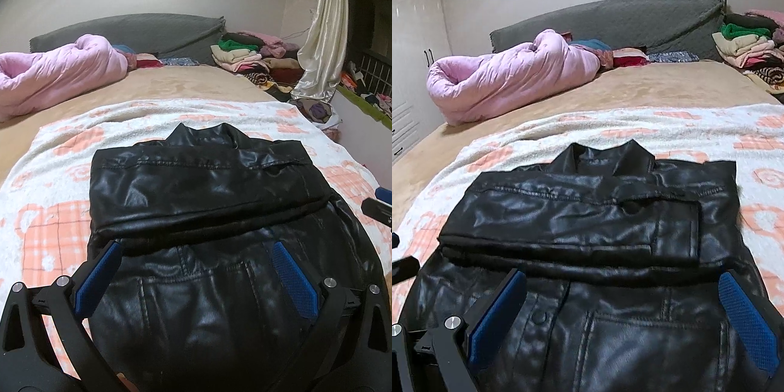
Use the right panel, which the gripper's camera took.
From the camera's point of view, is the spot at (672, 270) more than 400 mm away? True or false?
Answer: false
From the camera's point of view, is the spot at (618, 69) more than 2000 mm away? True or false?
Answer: false
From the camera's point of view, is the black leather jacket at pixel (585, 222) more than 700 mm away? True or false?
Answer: false
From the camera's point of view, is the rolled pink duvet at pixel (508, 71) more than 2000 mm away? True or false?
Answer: false
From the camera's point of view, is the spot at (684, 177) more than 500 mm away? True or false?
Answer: false
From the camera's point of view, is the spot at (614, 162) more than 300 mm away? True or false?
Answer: true
